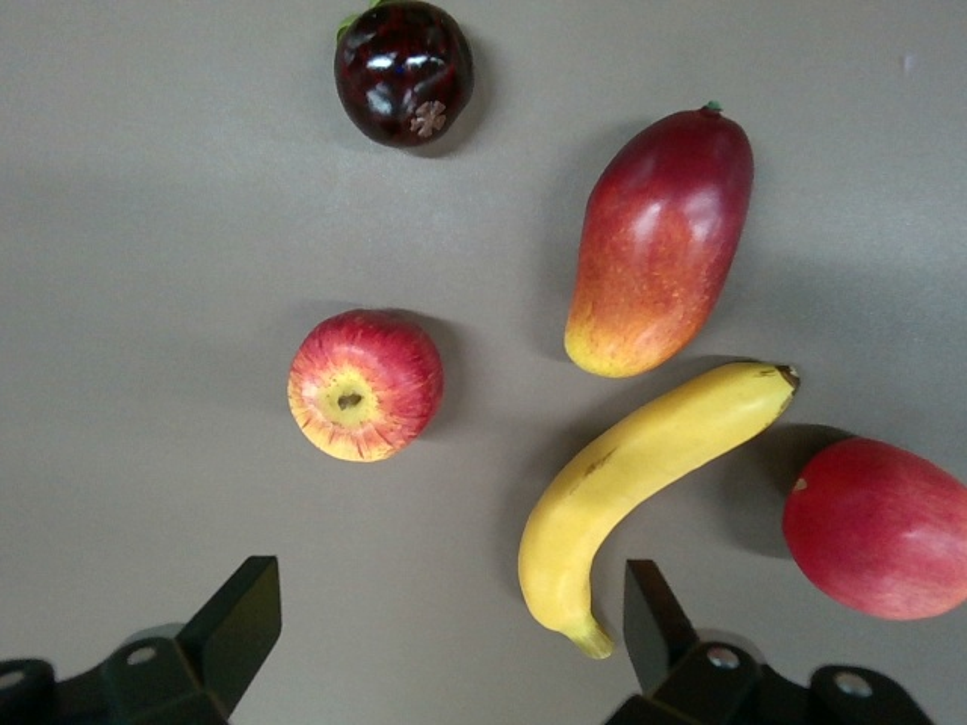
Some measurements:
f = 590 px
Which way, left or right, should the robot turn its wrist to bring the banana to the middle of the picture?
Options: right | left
right
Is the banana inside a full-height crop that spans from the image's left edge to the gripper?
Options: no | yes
no
